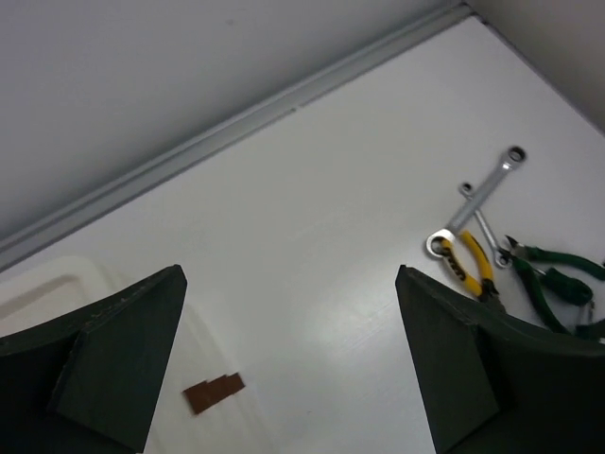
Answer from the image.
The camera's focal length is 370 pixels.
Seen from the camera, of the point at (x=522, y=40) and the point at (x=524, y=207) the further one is the point at (x=522, y=40).
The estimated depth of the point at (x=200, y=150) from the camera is 58.7 centimeters.
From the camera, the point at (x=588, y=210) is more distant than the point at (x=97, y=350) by 46.7 centimeters.
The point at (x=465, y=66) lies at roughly 64.4 centimeters from the camera.
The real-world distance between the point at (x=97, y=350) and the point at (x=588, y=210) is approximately 67.0 centimeters.
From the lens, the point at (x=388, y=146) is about 59.0 centimeters away.
